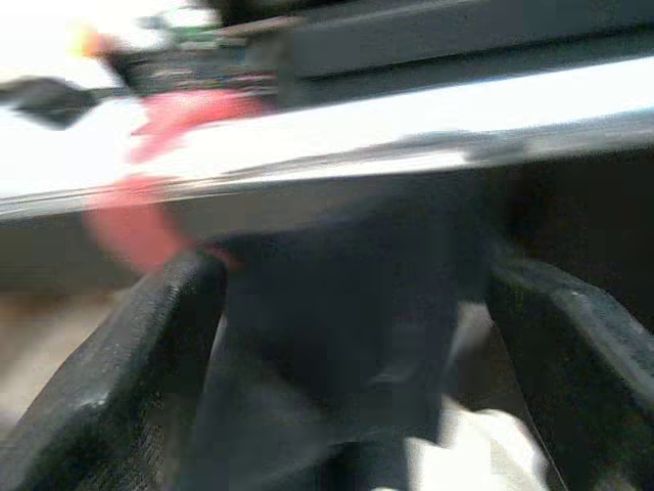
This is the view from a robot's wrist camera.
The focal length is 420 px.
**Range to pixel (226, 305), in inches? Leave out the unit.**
4.0

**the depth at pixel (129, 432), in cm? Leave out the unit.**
5.6

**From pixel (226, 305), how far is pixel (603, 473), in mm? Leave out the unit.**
80

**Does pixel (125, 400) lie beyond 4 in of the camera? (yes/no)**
No

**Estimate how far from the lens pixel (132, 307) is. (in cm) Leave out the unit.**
6.7

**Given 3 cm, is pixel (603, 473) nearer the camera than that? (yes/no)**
No

